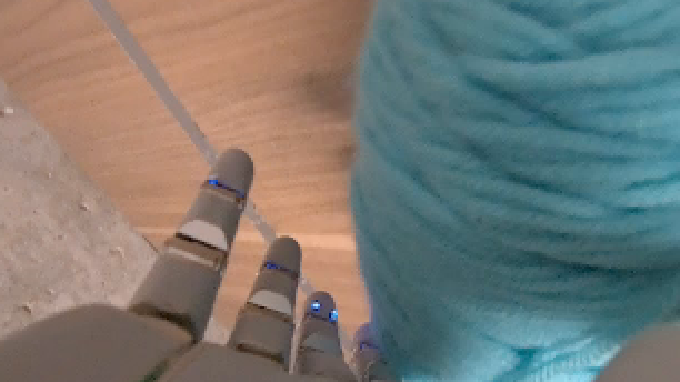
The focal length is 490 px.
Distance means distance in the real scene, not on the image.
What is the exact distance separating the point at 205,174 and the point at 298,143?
0.114 metres

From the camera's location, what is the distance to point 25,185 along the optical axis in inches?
18.61

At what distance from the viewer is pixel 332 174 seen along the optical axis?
0.924ft

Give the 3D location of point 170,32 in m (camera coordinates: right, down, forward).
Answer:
(-0.086, -0.075, 0.287)

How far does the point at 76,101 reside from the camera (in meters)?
0.406

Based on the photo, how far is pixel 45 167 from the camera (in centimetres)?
48.2

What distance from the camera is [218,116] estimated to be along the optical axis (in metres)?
0.313

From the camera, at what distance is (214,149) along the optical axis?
34.0cm

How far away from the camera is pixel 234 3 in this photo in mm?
244

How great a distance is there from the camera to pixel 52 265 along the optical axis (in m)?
0.485

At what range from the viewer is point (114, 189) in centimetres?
49.3

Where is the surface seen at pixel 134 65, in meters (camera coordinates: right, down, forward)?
(-0.120, -0.067, 0.328)

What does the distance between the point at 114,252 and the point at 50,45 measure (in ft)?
0.699

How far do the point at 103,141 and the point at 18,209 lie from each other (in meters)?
0.109

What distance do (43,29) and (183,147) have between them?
0.352 feet

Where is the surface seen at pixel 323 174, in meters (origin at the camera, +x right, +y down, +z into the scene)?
(-0.007, -0.007, 0.287)
